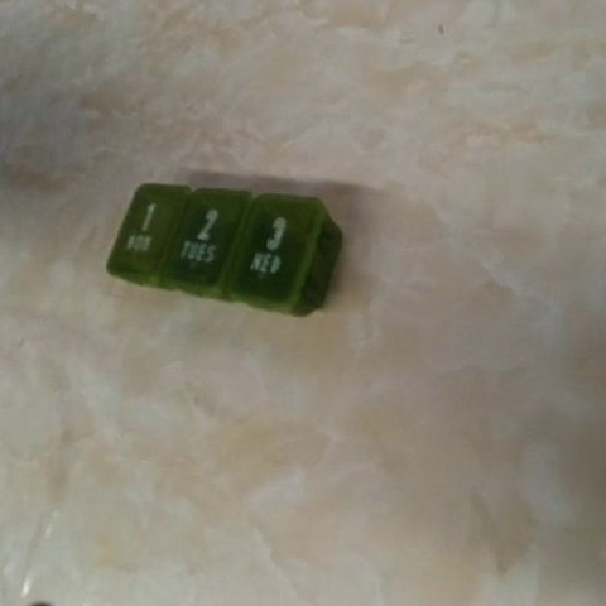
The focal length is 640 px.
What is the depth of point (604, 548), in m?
0.17
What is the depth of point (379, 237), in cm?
23.2
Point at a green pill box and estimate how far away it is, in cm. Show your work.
Position in the image: (265, 251)
Edges: (215, 298), (237, 191)
Size in the image = √((237 - 215)² + (298 - 191)²) = 109 px
Physical size ≈ 4.0 cm
Depth = focal length · physical size / size in the image = 640 · 4.0 / 109 = 23.5 cm
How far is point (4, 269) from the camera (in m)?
0.31
